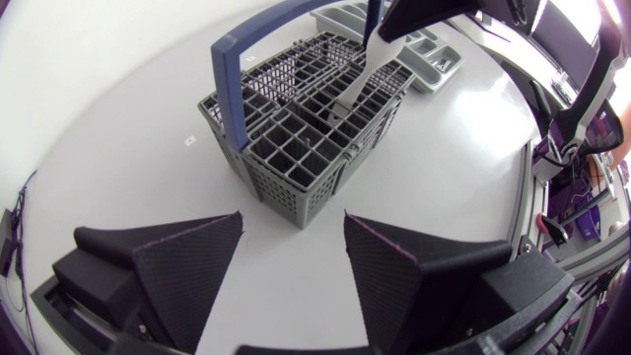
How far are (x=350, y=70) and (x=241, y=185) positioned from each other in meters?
0.20

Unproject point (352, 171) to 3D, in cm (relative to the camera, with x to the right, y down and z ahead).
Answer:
(5.9, 1.3, 28.1)

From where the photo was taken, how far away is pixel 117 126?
0.34 metres

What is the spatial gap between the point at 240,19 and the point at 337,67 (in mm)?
531

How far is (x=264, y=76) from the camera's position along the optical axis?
0.739 ft

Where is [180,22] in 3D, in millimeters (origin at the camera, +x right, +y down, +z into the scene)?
(-356, -394, 472)

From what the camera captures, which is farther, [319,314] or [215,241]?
[319,314]

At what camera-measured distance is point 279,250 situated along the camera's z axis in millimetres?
247

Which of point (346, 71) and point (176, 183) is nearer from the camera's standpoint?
point (346, 71)

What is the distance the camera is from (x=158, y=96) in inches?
15.09

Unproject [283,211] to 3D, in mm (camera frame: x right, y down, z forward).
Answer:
(-25, 57, 245)

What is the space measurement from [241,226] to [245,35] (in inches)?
4.02

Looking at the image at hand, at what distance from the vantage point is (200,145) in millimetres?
321

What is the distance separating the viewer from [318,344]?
0.19m

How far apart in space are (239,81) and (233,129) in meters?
0.04

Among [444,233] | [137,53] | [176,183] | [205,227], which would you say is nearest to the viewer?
[205,227]

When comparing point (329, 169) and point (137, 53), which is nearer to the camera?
point (329, 169)

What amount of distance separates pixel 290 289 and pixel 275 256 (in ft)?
0.14

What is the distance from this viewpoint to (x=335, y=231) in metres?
0.26

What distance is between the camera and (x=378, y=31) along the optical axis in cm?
13.2

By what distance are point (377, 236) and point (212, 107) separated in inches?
7.65

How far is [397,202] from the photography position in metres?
0.28

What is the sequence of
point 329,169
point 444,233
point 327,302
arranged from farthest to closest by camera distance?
point 444,233 → point 327,302 → point 329,169
